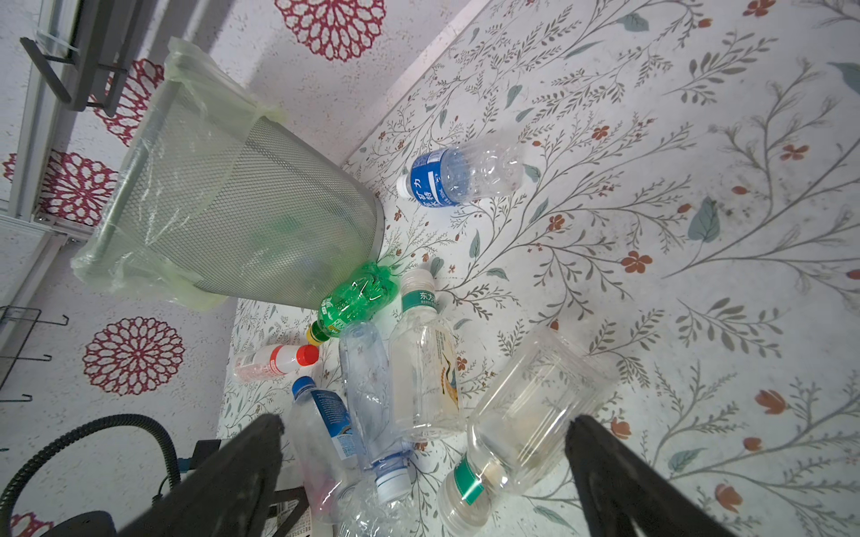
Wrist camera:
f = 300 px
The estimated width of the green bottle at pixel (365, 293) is 5.4 centimetres.
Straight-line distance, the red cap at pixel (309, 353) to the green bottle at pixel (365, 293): 17.5 centimetres.
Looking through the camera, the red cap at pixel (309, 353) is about 48.6 centimetres away.
